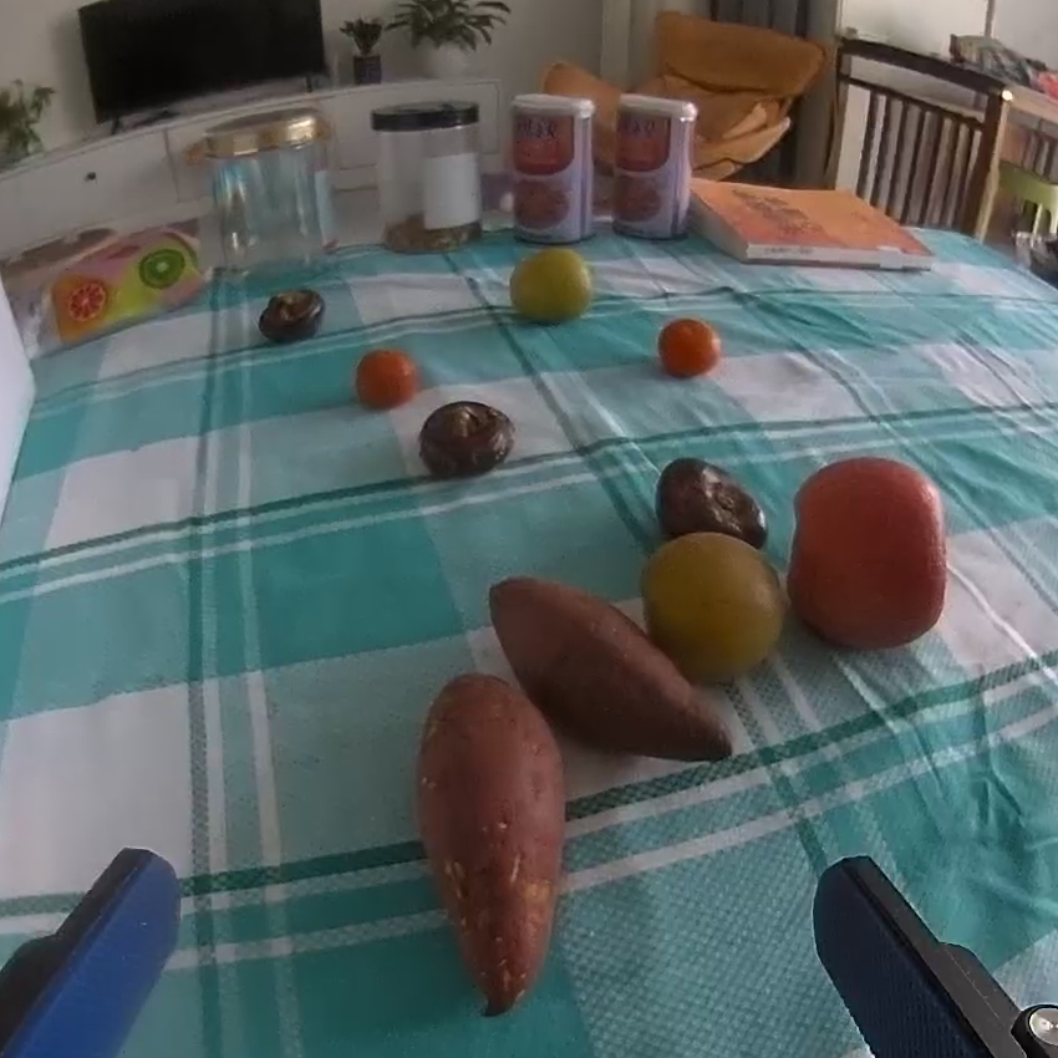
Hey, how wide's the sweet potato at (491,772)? 0.036 metres
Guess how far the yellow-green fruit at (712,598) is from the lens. 0.231 metres
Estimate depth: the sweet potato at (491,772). 0.196 metres
